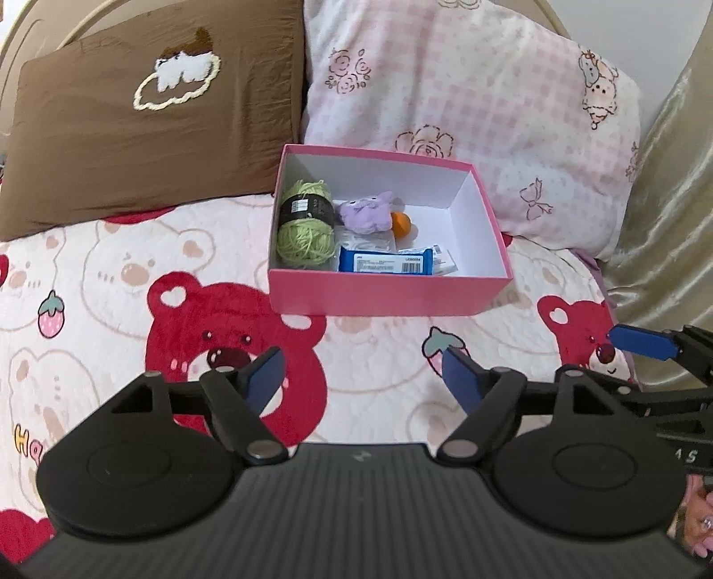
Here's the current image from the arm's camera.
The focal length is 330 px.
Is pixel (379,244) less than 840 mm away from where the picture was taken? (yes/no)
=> yes
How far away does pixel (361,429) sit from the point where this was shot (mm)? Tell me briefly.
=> Maybe 349 mm.
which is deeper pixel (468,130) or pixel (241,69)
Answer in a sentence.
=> The more distant is pixel (468,130).
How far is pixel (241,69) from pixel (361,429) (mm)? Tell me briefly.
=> Roughly 494 mm.
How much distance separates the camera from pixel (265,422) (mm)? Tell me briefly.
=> Somewhere near 334 mm.
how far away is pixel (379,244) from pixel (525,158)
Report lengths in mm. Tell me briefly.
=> approx 291 mm
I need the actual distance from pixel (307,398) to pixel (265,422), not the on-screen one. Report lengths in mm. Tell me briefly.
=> Close to 56 mm.
